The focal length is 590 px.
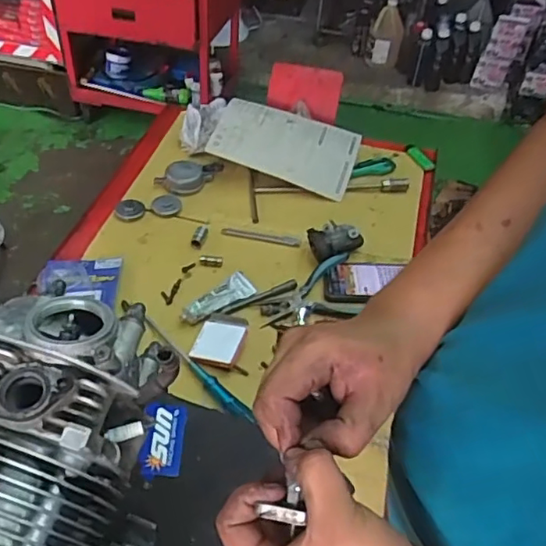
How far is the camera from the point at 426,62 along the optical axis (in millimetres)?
2723

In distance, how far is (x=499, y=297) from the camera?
1.170 ft

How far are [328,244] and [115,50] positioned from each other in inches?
70.64

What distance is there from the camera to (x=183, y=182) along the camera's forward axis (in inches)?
43.57

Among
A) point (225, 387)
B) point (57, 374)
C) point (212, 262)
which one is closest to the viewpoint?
point (57, 374)

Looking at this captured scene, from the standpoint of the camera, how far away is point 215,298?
2.932ft

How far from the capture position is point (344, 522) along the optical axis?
32.0cm

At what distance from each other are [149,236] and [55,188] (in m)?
1.40

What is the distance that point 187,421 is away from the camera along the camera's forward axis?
1.898 feet

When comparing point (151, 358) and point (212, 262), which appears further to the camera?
point (212, 262)

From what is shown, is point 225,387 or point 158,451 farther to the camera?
point 225,387

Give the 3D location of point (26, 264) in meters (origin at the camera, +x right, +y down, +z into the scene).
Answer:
(-0.841, -0.030, 1.947)

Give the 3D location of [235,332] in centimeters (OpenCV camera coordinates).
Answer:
(-5.5, 8.5, 84.1)

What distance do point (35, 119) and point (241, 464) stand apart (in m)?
2.32

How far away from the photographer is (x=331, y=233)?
39.23 inches

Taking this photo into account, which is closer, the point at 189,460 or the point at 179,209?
the point at 189,460

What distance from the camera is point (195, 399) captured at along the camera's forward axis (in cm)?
79.2

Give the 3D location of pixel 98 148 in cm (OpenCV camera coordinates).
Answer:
(-72.5, -51.3, 241.0)

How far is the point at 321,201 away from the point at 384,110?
6.166ft

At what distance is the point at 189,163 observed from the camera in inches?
44.26

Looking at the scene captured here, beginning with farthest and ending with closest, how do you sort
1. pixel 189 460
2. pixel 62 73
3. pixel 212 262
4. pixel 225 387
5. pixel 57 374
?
pixel 62 73, pixel 212 262, pixel 225 387, pixel 189 460, pixel 57 374

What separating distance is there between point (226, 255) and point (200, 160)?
0.27 m

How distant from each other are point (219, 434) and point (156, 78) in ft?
7.24
